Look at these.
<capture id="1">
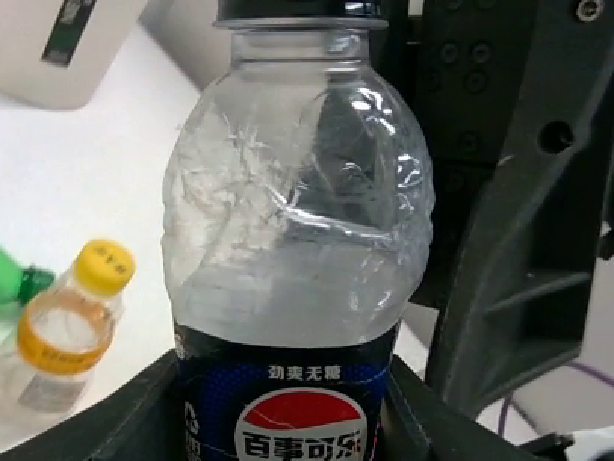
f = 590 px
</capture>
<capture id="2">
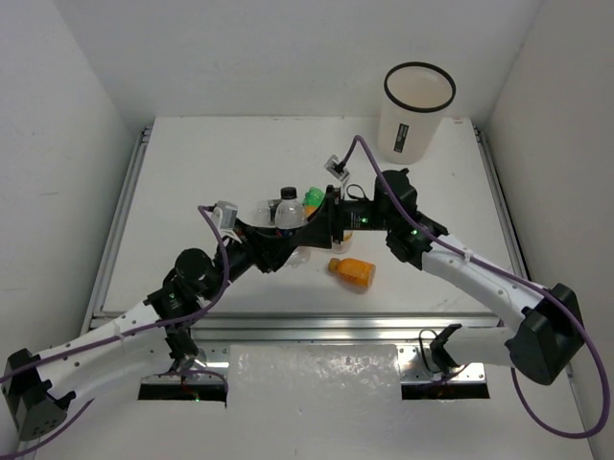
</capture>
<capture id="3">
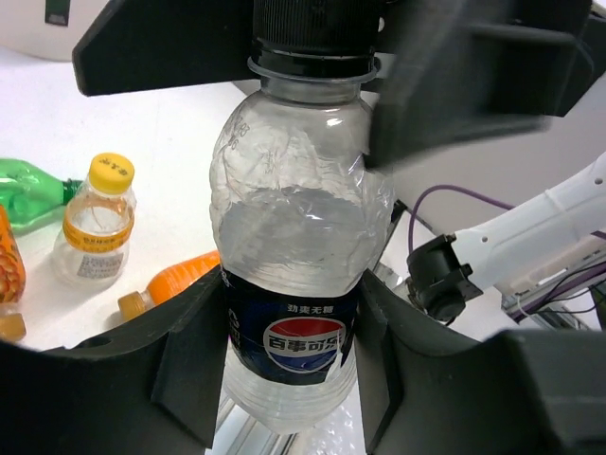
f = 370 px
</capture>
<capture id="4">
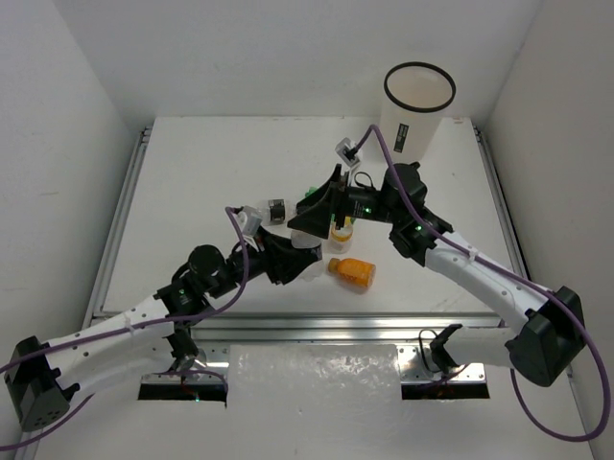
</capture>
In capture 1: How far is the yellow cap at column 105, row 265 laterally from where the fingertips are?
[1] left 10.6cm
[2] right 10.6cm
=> 1
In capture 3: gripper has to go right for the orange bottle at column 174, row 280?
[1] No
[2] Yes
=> 1
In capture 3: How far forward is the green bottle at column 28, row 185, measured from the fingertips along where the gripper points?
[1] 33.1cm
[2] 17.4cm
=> 2
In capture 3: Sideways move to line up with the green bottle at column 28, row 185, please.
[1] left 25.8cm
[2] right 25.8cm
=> 1
